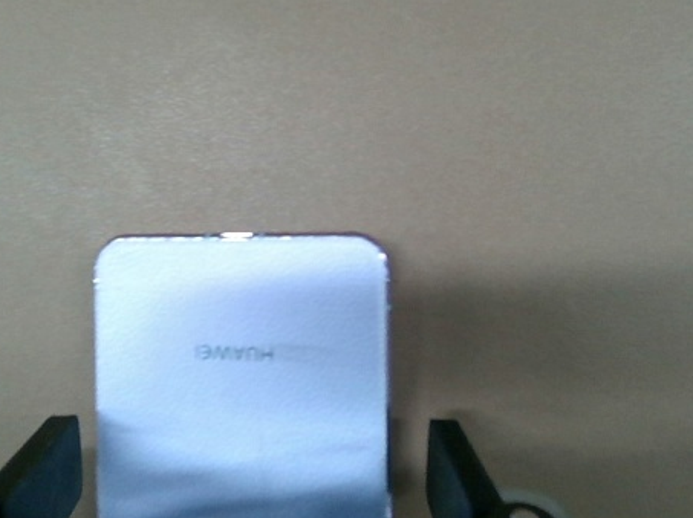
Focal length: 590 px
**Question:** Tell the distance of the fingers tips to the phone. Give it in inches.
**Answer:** 0.9 inches

